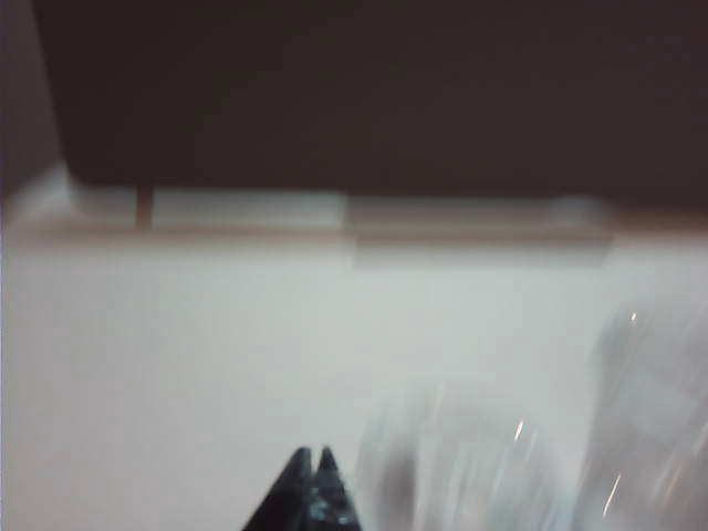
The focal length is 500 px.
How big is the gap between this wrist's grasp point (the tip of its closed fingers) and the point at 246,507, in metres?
0.27

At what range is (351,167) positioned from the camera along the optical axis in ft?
2.59

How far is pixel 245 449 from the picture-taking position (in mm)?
370

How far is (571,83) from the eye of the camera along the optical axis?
2.460 feet

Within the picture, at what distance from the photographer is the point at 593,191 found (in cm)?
84.6

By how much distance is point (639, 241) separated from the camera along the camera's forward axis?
75.1 cm

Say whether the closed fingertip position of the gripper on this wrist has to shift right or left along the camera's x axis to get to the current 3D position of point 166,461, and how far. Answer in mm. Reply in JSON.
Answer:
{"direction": "left", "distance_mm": 130}

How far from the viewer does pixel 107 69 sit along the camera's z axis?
0.68 meters

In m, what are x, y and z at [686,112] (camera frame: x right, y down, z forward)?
(0.505, -0.242, 0.788)

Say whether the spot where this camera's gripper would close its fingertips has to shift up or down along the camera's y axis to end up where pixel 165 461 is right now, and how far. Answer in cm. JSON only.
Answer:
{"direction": "down", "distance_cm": 10.0}

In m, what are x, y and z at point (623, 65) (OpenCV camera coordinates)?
(0.383, -0.296, 0.744)

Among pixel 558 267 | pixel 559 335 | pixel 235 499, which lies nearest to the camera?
pixel 235 499

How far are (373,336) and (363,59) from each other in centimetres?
41.6

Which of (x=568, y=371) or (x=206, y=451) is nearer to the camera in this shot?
(x=206, y=451)

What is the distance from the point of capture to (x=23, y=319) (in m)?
0.50

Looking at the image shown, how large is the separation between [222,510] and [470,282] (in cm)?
38.6

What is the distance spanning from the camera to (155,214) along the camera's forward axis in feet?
2.45

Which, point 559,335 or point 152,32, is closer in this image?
point 559,335

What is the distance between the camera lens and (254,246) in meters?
0.67

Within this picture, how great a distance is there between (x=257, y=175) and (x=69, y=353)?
0.40m

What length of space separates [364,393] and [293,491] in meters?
0.35

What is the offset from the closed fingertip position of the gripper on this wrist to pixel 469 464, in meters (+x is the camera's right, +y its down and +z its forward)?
(0.084, 0.100, 0.258)

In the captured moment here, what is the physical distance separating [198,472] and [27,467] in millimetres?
118

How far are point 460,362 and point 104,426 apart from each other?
11.92 inches

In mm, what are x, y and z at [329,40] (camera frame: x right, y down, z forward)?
(-47, -310, 691)

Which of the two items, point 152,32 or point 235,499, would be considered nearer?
point 235,499

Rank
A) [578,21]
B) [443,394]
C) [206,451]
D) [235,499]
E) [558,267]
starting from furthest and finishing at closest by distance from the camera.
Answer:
[578,21] → [558,267] → [443,394] → [206,451] → [235,499]
